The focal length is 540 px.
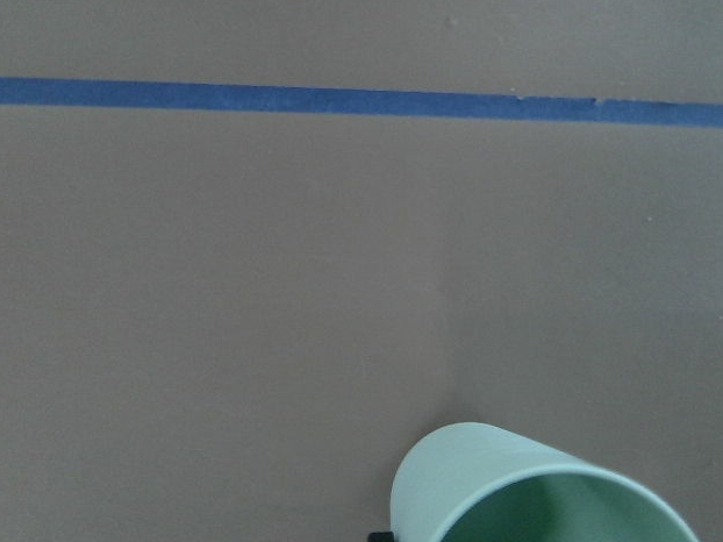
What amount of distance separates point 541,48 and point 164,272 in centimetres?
18.7

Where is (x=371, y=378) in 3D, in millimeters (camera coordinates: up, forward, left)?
(-45, 227, -4)

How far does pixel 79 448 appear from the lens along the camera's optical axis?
21.8 centimetres

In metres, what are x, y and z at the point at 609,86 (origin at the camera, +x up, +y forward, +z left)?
(0.081, 0.238, -0.109)

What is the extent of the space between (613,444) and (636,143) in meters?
0.132

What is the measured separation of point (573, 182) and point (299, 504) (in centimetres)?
18.0

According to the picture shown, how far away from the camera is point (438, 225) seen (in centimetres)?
23.0

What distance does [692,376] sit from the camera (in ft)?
0.776

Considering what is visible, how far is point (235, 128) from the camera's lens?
8.90 inches

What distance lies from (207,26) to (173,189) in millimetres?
70

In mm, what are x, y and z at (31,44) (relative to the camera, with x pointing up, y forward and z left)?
(93, 221, 135)

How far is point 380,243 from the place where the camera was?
22.8 centimetres

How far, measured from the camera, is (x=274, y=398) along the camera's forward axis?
8.81 inches

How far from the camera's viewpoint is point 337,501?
224 mm

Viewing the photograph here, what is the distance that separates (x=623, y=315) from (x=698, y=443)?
6.6 centimetres

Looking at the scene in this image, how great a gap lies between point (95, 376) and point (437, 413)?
0.142 metres

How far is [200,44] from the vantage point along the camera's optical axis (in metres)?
0.226

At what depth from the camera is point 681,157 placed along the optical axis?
0.785 feet
